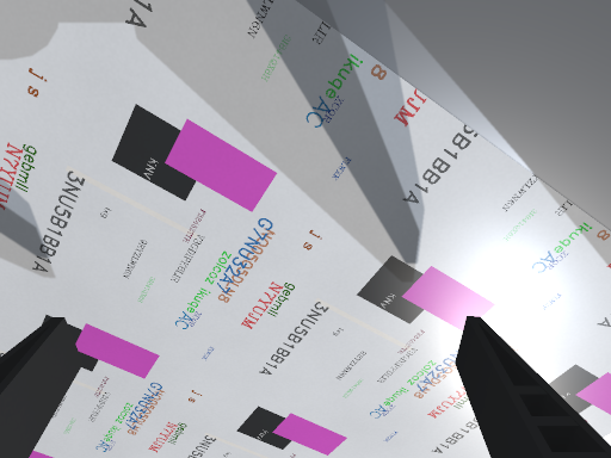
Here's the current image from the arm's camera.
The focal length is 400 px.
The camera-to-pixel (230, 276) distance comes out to 0.107 m.
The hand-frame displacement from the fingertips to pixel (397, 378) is 0.038 m right, 0.032 m down and 0.016 m forward.
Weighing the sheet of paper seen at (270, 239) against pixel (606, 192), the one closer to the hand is the sheet of paper seen at (270, 239).
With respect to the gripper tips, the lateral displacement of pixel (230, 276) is 0.011 m left.
